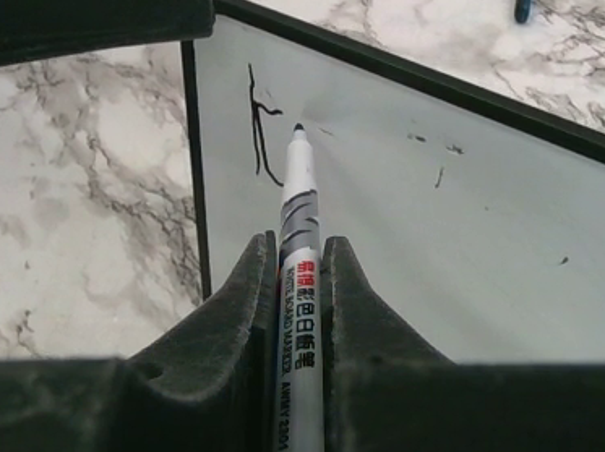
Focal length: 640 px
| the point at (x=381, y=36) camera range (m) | 0.46 |
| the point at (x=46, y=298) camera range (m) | 0.40 |
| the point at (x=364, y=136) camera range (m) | 0.19 |
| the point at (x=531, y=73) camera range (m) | 0.42 |
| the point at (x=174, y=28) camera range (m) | 0.17 |
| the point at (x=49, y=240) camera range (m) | 0.42 |
